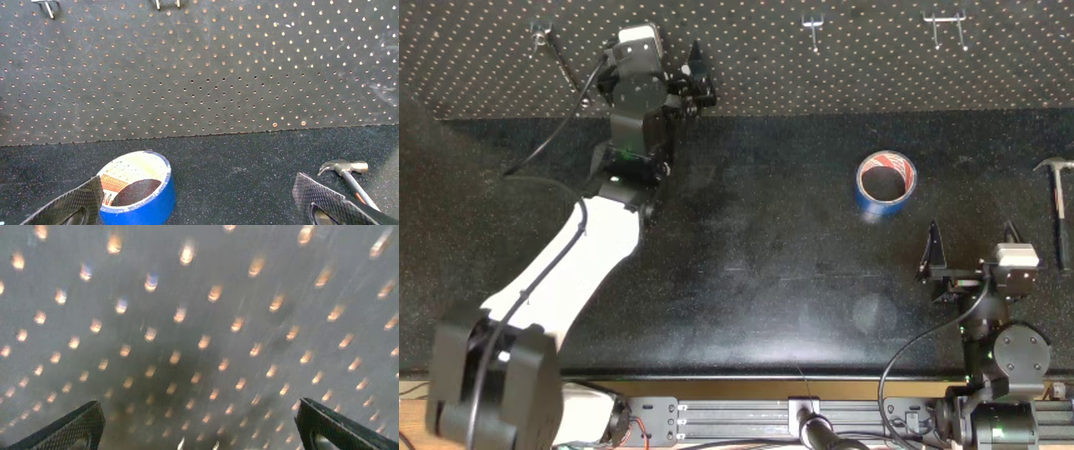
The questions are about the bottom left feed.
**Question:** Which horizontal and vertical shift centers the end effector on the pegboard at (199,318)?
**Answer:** Right: 1 mm / up: 42 mm

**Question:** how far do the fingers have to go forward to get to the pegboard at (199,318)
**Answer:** About 15 mm

